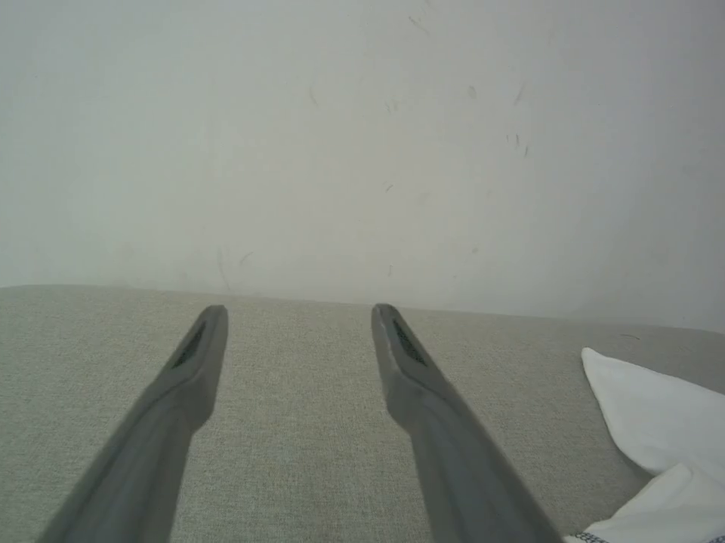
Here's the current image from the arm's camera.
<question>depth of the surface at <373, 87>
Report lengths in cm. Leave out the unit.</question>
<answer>47.2</answer>
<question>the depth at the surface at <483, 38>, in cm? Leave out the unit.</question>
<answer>46.4</answer>
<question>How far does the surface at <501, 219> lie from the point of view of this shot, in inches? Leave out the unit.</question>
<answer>23.1</answer>
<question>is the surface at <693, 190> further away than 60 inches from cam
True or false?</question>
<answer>False</answer>
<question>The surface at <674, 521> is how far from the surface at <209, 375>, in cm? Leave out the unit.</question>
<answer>29.2</answer>
